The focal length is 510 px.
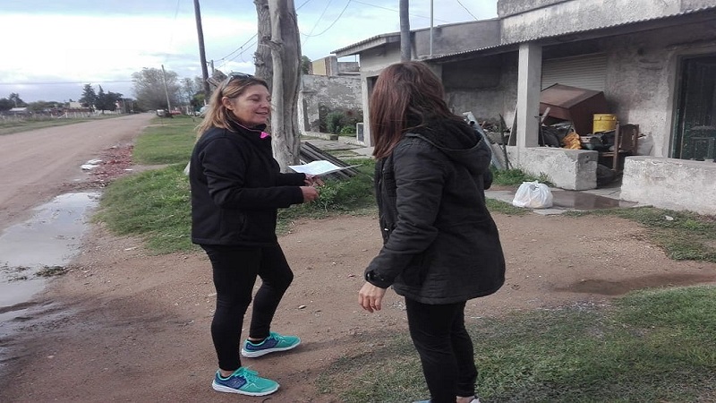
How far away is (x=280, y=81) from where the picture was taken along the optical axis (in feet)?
23.3

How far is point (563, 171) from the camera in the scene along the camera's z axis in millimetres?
8367

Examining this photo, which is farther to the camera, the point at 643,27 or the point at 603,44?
the point at 603,44

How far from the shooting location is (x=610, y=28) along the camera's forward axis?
7.54 metres

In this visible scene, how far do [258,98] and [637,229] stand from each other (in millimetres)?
4835

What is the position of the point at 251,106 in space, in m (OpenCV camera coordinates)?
(-0.52, -0.46, 2.50)

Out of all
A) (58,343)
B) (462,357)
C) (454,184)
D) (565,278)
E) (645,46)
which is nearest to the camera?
(454,184)

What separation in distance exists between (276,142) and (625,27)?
5.29 metres

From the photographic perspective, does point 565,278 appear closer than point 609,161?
Yes

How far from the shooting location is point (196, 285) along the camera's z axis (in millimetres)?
4648

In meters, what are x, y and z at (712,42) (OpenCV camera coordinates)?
(5.36, -2.40, 7.76)

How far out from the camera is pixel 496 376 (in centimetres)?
268

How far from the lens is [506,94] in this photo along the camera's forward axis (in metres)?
12.5

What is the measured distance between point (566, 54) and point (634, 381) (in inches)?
371

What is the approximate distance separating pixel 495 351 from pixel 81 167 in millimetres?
15315

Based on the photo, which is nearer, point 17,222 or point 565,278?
point 565,278

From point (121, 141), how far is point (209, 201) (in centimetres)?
2630

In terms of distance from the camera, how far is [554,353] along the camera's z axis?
2.86 metres

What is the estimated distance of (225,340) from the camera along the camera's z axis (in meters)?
2.58

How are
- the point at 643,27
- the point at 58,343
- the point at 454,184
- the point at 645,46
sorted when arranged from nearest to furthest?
the point at 454,184
the point at 58,343
the point at 643,27
the point at 645,46

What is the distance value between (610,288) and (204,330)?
3126mm

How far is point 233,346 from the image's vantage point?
2619mm

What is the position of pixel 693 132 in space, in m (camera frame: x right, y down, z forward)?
(5.52, -1.13, 8.46)
